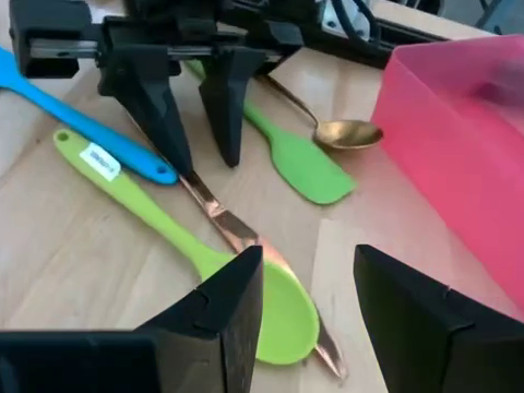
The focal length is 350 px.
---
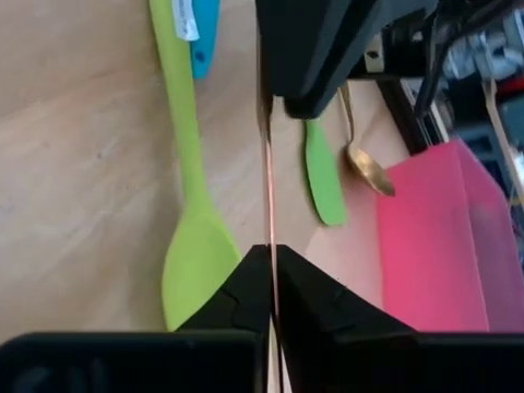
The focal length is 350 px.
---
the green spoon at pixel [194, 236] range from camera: 15.3 centimeters.
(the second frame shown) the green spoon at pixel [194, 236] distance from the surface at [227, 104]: 8.0 centimeters.
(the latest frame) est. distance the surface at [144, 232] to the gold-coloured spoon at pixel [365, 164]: 20.0 centimeters.
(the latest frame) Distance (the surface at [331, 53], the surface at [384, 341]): 9.3 centimeters.
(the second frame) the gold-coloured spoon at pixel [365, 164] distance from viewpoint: 28.7 centimeters.
